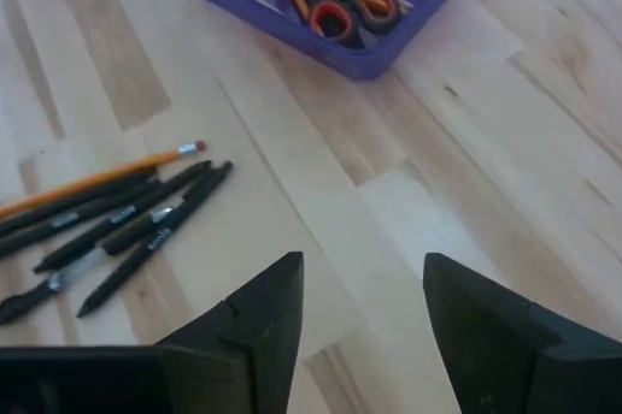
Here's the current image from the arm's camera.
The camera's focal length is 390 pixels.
Question: With a tolerance of 5 cm, is the gripper pointed at the orange pencil?
Answer: no

Question: Should the end effector go left or right so it's aligned with the dark pen seen at (70, 252)?
Answer: left

Question: How far across, left or right, is the black pen seen at (199, 193) from the jaws?
Answer: 10.4 cm to the left

Question: how much the gripper must go left-right, up-down and front-back for touching the scissors?
Answer: 0.0 cm to the left, 9.1 cm up and 24.1 cm forward

Question: How much more forward travel do the fingers need to be level with the dark pen seen at (70, 252)?
Answer: 15.1 cm

